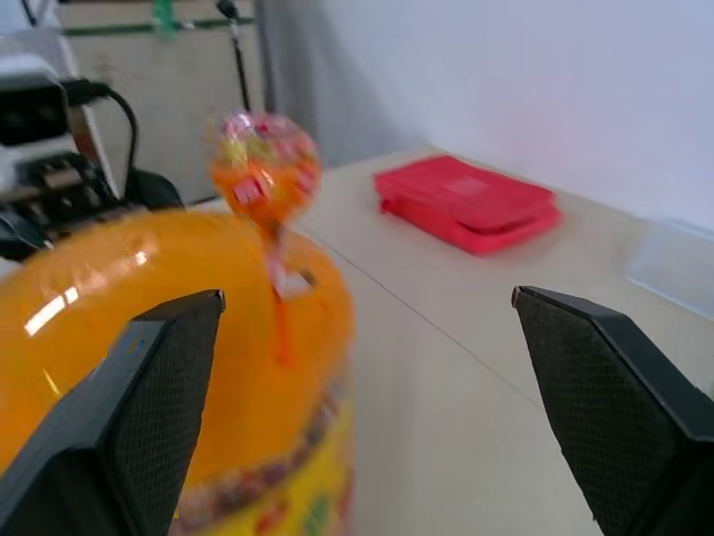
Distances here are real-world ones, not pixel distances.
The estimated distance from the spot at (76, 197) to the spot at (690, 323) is 51.2 centimetres.
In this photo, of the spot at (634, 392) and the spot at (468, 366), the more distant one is the spot at (468, 366).
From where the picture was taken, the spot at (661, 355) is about 6.7 centimetres away.
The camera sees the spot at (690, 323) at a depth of 40.9 centimetres.
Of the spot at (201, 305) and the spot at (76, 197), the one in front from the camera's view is the spot at (201, 305).
